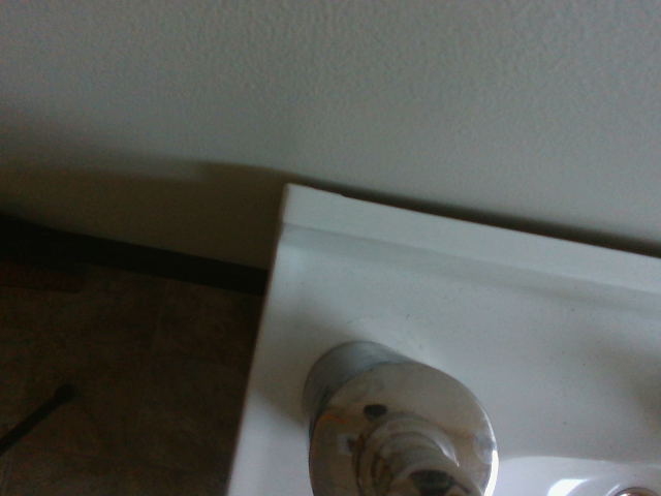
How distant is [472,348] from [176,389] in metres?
0.875

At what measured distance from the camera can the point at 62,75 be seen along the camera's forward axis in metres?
0.216

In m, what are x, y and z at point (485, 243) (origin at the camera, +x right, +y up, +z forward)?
(0.068, -0.001, 0.277)

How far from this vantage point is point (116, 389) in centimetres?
111.3

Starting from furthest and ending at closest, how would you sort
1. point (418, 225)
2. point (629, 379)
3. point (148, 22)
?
point (629, 379) → point (418, 225) → point (148, 22)

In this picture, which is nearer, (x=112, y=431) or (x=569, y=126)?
(x=569, y=126)

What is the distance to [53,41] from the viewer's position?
18.6cm

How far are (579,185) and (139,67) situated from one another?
15.4 cm

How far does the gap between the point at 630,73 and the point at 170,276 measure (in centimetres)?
104.3

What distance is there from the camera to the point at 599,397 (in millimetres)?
347

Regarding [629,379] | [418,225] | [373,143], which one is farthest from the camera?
[629,379]

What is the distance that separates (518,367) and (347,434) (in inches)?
6.74

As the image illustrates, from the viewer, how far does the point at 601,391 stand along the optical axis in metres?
0.347

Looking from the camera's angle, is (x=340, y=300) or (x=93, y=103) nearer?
(x=93, y=103)

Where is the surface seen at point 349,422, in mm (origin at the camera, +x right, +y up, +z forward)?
(6, -58, 203)

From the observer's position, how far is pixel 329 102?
190 millimetres

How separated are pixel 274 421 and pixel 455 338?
0.107 m

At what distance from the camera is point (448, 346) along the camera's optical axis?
1.120 feet

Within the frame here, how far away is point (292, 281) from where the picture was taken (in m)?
0.334

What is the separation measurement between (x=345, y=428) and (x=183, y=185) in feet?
0.712

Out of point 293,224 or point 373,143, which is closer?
point 373,143

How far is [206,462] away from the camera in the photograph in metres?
1.112

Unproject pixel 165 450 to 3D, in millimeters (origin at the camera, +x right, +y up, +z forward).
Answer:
(-293, -366, 1112)
